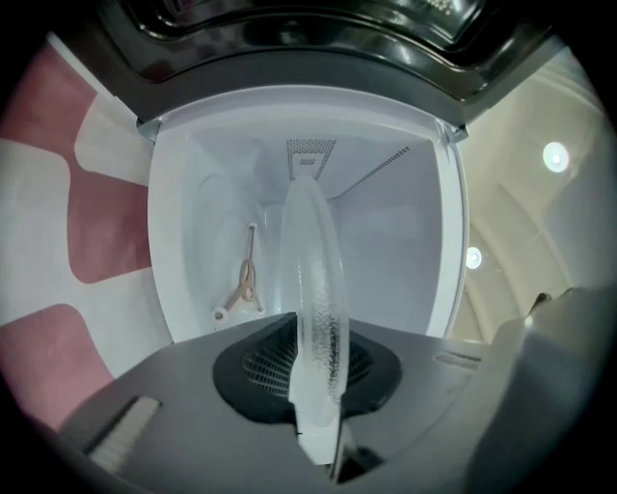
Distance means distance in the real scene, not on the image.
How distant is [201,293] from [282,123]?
0.133 meters

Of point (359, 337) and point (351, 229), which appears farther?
point (351, 229)

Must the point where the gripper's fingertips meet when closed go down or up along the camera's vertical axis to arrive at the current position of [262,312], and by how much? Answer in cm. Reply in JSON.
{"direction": "down", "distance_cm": 7.5}

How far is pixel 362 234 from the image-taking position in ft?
0.748

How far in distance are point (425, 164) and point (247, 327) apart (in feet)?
0.595

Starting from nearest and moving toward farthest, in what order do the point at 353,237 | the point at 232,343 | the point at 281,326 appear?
the point at 232,343
the point at 281,326
the point at 353,237

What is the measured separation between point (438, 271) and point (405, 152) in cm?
10.5

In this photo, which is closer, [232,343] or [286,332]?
[232,343]

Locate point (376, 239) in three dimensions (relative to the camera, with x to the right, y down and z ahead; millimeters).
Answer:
(97, -8, 188)

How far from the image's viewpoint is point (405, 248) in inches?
5.19

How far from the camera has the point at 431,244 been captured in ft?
0.325

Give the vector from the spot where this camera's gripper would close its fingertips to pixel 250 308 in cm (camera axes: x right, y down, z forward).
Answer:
(-9.4, 4.4, 9.8)

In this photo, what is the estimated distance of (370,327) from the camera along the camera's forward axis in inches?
3.15

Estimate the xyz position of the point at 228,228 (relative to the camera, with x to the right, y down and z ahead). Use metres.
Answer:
(-0.086, -0.020, 0.154)

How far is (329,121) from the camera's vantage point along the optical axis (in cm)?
7.2

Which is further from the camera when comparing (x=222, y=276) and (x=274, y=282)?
(x=274, y=282)

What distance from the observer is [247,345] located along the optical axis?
0.063 metres

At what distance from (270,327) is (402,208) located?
0.159 metres

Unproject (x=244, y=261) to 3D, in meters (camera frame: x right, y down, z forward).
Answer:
(-0.089, 0.024, 0.204)

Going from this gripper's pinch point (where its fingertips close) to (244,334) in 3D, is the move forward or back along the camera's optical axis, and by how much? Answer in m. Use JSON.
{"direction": "back", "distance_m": 0.036}

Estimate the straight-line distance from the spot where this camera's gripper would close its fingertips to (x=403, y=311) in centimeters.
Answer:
10.0

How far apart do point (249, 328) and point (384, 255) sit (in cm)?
16.6

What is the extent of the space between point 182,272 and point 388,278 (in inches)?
7.95

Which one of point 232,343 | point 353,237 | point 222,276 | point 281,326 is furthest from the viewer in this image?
point 353,237

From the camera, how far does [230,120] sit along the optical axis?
0.212 feet

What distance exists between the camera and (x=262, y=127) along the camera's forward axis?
0.077 metres

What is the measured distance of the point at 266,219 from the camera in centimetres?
31.9
